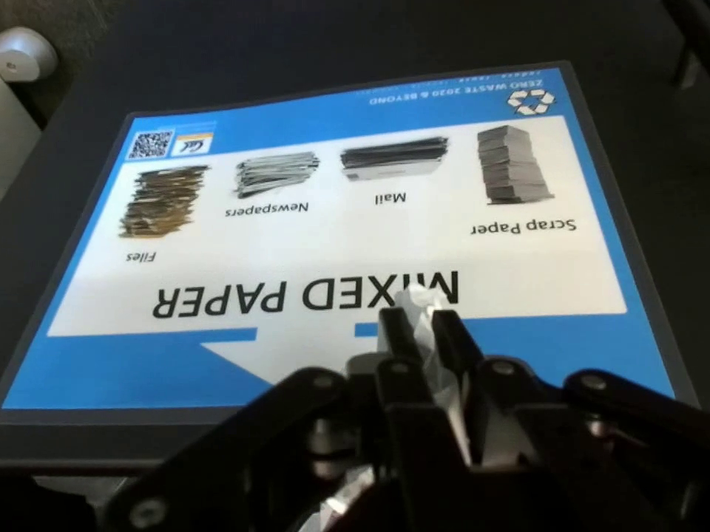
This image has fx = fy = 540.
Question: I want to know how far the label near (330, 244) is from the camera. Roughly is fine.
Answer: 27 cm.

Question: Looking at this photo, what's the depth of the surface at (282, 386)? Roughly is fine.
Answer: 12 cm.

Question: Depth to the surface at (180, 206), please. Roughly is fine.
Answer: 31 cm.

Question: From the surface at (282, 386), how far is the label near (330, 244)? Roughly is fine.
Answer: 16 cm.

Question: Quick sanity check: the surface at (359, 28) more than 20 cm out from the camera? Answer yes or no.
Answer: Yes.

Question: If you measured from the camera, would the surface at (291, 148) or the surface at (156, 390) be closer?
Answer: The surface at (156, 390).

